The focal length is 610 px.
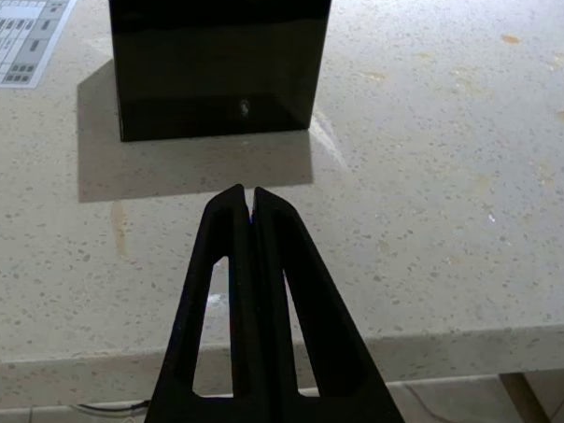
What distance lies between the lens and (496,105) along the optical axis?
49.6 cm

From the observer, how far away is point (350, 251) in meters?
0.353

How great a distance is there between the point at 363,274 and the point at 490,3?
0.432 meters

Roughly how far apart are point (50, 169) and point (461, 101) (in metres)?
0.316

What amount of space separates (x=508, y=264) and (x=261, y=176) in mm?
156

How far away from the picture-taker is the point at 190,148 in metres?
0.415

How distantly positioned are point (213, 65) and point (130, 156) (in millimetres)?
82

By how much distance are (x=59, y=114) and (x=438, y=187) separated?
271 millimetres

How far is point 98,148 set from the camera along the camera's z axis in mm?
404

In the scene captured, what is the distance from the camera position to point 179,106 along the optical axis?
406mm

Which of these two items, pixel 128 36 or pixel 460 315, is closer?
pixel 460 315

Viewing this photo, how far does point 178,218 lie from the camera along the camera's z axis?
0.358 metres

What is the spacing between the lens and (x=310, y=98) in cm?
43.0

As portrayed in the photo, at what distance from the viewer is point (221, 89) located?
0.405 meters

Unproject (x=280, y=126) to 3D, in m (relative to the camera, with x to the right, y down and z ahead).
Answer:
(-0.002, -0.061, 0.438)

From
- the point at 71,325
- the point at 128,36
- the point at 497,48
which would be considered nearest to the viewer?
the point at 71,325

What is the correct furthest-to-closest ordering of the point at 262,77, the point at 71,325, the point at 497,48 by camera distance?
the point at 497,48 → the point at 262,77 → the point at 71,325

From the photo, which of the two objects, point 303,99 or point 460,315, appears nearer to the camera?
point 460,315

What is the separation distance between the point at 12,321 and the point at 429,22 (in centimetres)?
48.0

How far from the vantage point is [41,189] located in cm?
36.6

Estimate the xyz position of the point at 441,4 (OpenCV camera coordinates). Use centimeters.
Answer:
(15.8, -20.9, 64.2)

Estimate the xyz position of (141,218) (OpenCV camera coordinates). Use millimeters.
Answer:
(-84, 4, 355)
